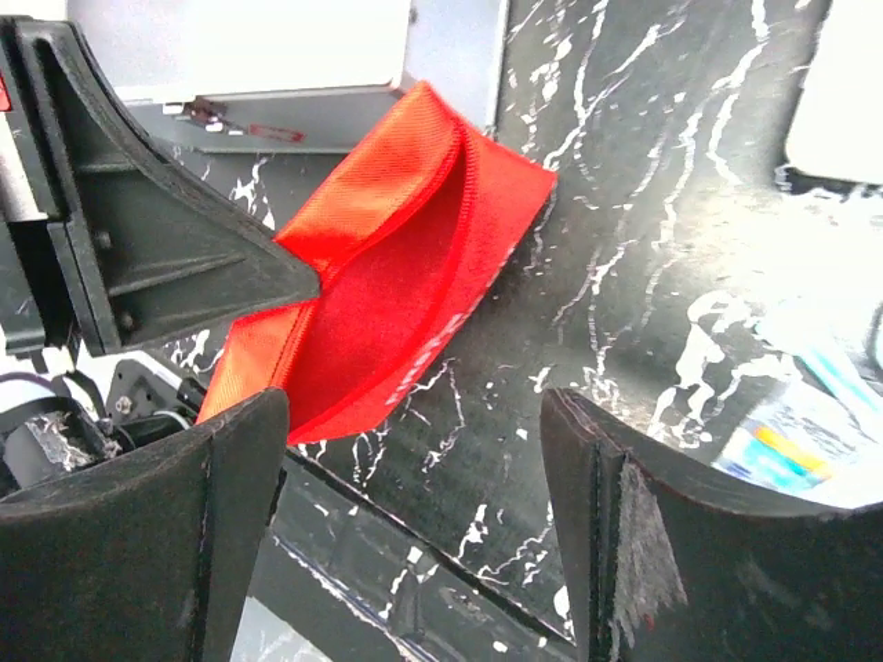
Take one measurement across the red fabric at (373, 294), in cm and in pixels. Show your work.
Real size ≈ 8.5 cm
Opposite edges: (283, 230), (443, 344)
Apparent size = sqrt((443 - 283)^2 + (344 - 230)^2) = 196 px
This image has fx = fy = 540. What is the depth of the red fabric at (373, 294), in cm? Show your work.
Distance = focal length * real size / apparent size = 540 * 8.5 / 196 = 23.4 cm
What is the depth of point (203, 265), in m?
0.193
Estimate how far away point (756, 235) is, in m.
0.263
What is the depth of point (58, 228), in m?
0.156
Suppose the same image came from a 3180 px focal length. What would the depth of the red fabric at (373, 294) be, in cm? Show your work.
Distance = focal length * real size / apparent size = 3180 * 8.5 / 196 = 137.9 cm
